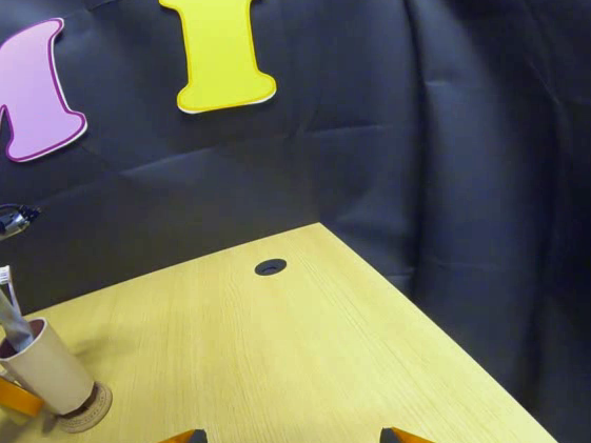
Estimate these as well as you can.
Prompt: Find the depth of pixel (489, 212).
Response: 50.4 cm

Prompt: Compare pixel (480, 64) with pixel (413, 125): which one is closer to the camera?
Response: pixel (480, 64)

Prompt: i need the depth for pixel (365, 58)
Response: 56.2 cm

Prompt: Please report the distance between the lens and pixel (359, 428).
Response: 22.5 cm

